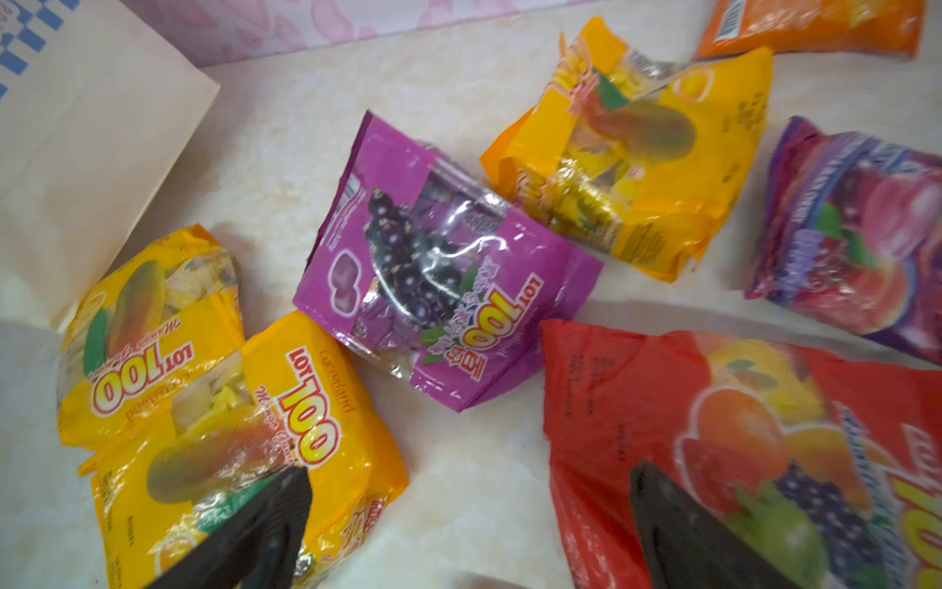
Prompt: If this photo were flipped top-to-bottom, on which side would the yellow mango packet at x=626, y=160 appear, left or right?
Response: right

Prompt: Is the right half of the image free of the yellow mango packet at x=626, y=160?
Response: no

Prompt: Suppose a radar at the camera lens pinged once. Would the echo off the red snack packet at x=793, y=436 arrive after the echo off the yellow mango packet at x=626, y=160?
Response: no

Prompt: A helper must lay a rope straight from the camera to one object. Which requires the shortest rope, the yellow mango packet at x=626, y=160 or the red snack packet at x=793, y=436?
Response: the red snack packet

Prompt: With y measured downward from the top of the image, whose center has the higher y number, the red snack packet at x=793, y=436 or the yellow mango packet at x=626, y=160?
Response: the red snack packet

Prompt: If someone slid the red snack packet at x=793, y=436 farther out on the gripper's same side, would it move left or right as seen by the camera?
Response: right

